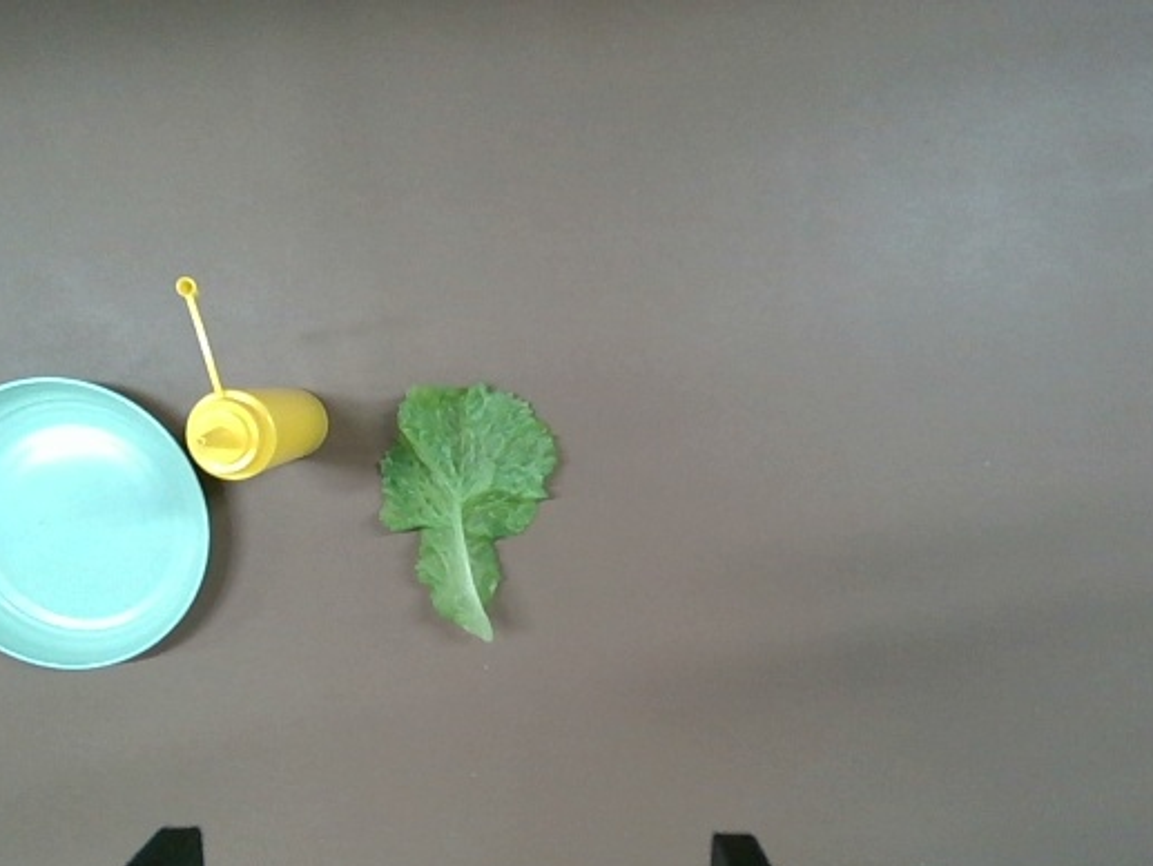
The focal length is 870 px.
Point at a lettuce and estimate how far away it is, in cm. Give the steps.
Position in the image: (469, 483)
Opposite edges: (421, 581), (498, 391)
Size in the image = sqrt((498 - 421)^2 + (581 - 391)^2) = 205 px
Physical size ≈ 13.9 cm
Depth = focal length * physical size / size in the image = 870 * 13.9 / 205 = 59.0 cm
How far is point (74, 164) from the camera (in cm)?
56.3
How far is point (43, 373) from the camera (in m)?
0.585
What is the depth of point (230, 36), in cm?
55.1
